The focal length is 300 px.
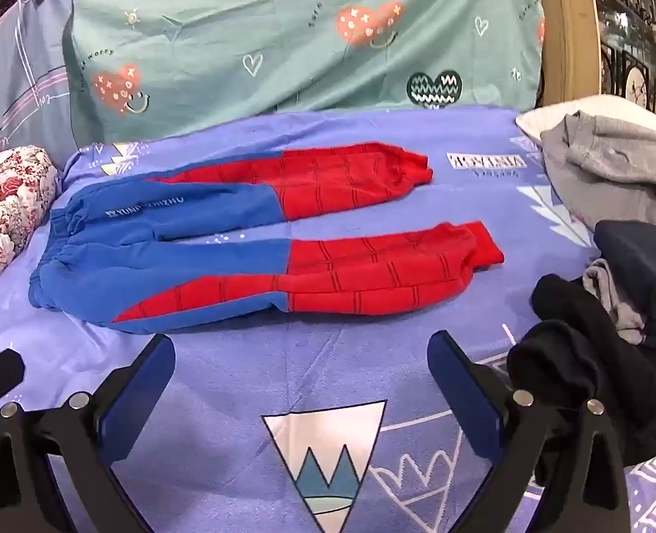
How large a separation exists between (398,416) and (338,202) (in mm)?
274

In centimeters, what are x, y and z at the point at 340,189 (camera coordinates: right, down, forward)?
(1.7, -10.2, 39.6)

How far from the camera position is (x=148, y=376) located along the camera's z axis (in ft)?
0.283

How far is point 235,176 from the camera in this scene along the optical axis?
1.373 feet

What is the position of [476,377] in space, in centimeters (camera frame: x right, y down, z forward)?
(4.5, 3.4, 7.9)

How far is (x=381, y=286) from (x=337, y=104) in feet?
1.686

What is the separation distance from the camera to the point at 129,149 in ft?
1.906

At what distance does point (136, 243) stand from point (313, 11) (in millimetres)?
558

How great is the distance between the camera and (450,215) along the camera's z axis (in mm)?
374

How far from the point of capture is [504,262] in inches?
12.01

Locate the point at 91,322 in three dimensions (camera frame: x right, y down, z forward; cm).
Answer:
(-26.9, 7.0, 26.7)

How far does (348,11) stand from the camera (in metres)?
0.464

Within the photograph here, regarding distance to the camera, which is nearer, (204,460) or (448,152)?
(204,460)

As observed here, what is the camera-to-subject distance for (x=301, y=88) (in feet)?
1.844

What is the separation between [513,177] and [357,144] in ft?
0.938

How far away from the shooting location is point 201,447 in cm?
18.0

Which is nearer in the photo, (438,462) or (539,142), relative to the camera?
(438,462)

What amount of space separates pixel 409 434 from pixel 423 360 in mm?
66

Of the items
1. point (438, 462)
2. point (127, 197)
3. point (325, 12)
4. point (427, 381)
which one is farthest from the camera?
point (325, 12)

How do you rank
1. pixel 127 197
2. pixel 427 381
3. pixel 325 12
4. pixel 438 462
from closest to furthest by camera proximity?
pixel 438 462 → pixel 427 381 → pixel 127 197 → pixel 325 12

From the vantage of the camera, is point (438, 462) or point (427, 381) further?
point (427, 381)

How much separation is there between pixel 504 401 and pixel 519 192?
1.505 ft

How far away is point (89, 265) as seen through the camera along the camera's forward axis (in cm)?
32.6
